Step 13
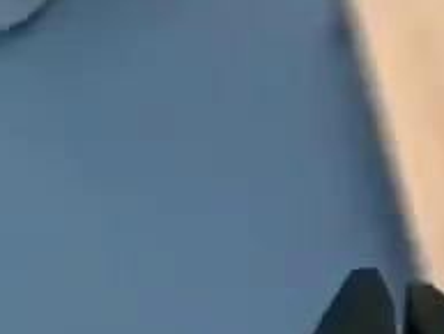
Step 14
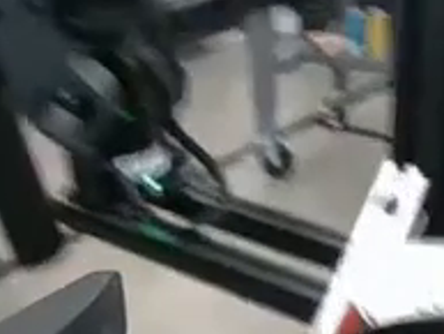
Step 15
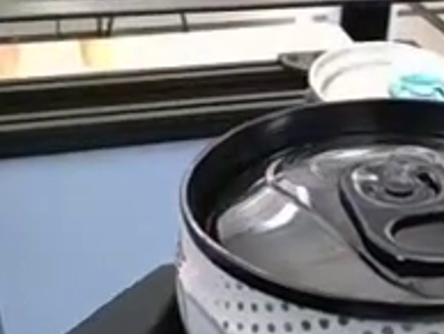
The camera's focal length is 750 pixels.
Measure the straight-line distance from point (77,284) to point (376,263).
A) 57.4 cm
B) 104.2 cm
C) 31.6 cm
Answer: C)
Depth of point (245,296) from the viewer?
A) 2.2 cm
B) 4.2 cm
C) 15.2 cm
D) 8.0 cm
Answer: D)
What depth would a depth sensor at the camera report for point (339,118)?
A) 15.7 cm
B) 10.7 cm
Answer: B)
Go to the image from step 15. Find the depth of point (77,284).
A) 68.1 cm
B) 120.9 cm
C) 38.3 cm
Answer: C)
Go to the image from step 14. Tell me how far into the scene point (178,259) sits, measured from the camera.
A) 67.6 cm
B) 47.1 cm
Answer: B)
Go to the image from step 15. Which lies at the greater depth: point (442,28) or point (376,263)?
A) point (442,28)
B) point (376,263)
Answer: A)
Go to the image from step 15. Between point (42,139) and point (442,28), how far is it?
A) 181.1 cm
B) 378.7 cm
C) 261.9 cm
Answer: C)
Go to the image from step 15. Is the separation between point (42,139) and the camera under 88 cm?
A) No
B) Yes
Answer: B)
